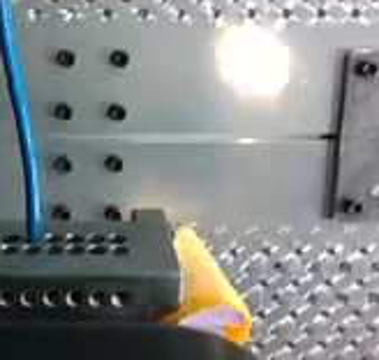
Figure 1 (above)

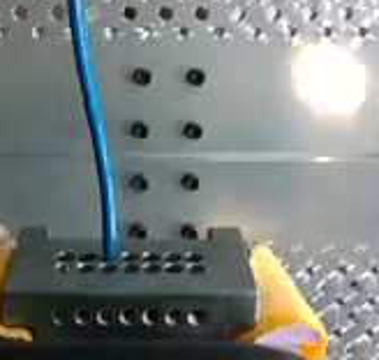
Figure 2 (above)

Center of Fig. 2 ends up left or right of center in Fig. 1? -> left
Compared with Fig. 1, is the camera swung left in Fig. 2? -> yes
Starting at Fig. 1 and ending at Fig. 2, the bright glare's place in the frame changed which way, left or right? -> right
